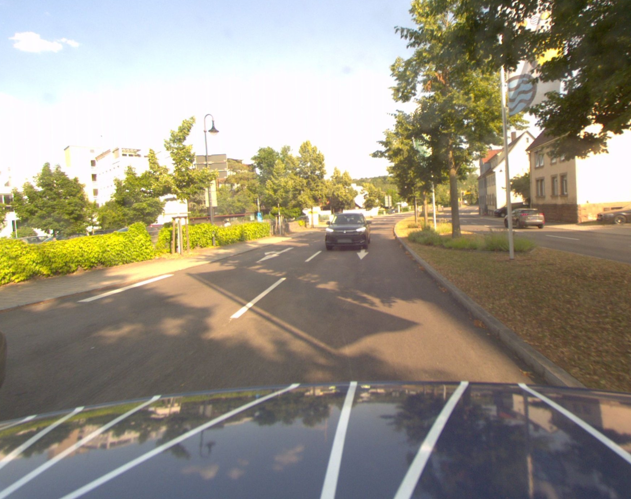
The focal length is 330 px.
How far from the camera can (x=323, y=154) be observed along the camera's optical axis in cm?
3476

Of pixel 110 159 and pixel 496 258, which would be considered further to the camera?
pixel 110 159

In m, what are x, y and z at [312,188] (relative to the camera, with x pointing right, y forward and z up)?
(-0.06, 34.66, 6.55)

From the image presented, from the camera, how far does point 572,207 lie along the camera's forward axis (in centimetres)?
2297

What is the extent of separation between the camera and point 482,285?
6.30m

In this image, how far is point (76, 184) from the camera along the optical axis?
27921 millimetres

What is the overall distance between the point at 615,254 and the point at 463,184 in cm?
640

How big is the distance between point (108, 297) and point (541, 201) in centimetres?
3396

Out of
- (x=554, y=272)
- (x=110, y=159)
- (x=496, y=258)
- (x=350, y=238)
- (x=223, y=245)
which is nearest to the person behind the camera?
(x=554, y=272)

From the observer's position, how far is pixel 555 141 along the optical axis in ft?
17.5

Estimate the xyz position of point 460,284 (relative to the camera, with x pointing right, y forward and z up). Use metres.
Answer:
(3.06, 6.61, -0.72)

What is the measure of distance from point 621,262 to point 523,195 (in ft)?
112

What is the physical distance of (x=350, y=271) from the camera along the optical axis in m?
9.56

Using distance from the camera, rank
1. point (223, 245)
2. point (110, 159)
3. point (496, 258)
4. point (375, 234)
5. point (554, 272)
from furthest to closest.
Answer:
point (110, 159) > point (375, 234) > point (223, 245) > point (496, 258) > point (554, 272)

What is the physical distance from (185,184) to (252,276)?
7.05 meters

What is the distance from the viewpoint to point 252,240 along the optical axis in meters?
22.1

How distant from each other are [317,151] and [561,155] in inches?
1237

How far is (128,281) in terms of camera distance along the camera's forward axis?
9.88 m

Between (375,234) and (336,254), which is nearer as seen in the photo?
(336,254)

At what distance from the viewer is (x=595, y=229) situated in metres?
19.1

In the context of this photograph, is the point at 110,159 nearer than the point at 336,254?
No

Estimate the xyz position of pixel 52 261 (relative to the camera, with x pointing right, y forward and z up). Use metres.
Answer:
(-7.01, 9.90, -0.25)

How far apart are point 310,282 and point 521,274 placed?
197 inches
